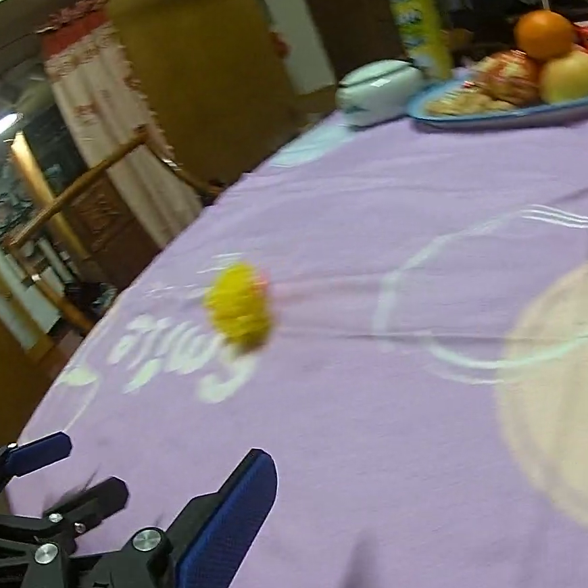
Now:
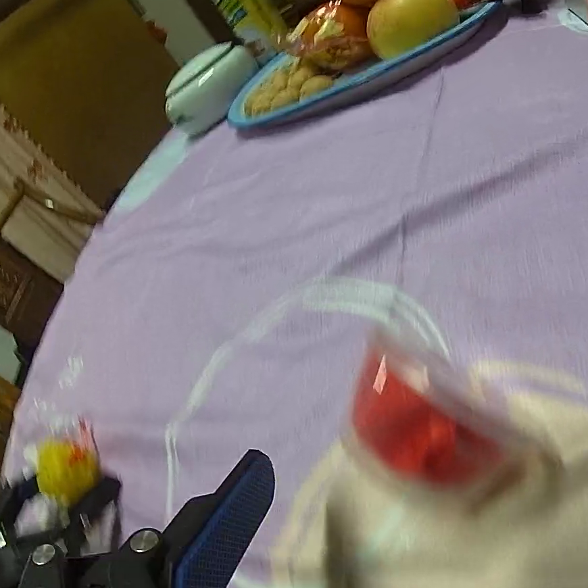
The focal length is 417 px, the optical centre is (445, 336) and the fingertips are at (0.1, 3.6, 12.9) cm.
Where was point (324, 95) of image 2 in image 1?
[502, 115]
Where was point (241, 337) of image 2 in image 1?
[464, 231]
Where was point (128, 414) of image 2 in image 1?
[332, 272]
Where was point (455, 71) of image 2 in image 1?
out of view
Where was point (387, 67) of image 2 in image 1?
[555, 108]
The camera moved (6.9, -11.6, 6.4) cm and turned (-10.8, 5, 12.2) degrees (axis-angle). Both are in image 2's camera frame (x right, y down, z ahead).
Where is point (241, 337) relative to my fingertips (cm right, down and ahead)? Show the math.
Same point in image 1: (464, 231)
Lens distortion: noticeable, but triangulation still works here
Without the rotation = (464, 231) rotated by (10.8, -5, -12.2) degrees = (395, 145)
Shift in y = 145 - 337 = -192 px
Pixels from centre = 145 - 336 = -191 px
Depth = (focal length · move down - pixels from centre · move ahead) / shift = (417 · (-11.6) - (-191) · 6.4) / (-192) = (-4837.2 - (-1222.4)) / (-192) = -3614.8 / (-192) = 18.8 cm
Right of the camera ≈ -10.0 cm
Down from the camera ≈ 0.0 cm
From the fingertips = (right, down, depth) - fingertips = (-10.0, 0.0, 18.8) - (0.1, 3.6, 12.9) = (-10.1, -3.6, 5.9) cm
Between the fingers? no
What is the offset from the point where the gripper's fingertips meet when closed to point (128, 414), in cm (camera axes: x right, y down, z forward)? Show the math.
Same point in image 1: (332, 272)
Lens distortion: too large to triangulate
Estimated depth ≈ 18.9 cm
Right of the camera ≈ -18.6 cm
Down from the camera ≈ 4.6 cm
From the fingertips = (right, down, depth) - fingertips = (-18.6, 4.6, 18.9) - (0.1, 3.6, 12.9) = (-18.7, 1.0, 6.0) cm
Between the fingers? no
